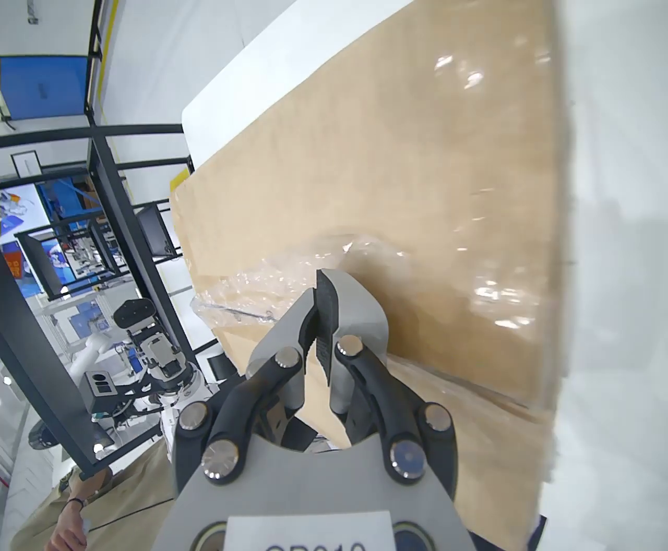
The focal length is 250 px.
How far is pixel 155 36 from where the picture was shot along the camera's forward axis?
1.645m

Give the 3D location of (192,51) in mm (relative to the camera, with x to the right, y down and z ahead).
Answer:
(-769, -1379, 1436)

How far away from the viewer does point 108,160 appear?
0.589 m

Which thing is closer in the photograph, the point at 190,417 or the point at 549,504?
the point at 190,417

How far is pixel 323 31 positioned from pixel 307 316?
320mm

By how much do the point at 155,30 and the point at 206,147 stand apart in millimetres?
2063

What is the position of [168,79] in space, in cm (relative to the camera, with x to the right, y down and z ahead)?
(-108.8, -143.8, 172.7)

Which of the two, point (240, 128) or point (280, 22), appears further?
point (240, 128)

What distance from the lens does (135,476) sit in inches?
29.34

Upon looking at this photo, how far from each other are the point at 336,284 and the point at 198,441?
2.49 inches

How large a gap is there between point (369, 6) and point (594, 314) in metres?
0.329

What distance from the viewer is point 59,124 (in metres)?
2.834

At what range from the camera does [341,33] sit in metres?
0.241

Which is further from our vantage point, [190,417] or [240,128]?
[240,128]

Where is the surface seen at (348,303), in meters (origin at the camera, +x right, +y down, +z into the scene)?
(0.010, 0.010, 0.093)

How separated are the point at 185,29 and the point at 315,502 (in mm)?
2220

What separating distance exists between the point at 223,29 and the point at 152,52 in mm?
1002

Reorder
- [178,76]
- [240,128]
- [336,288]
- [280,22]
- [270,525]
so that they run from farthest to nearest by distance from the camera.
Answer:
[178,76]
[240,128]
[280,22]
[336,288]
[270,525]

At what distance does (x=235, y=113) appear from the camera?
1.356ft

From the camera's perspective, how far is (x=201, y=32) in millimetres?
1325

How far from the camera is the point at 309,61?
28.0cm

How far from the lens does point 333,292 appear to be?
0.098 meters

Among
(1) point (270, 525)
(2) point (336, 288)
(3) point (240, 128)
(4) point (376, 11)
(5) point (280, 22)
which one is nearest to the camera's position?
(1) point (270, 525)
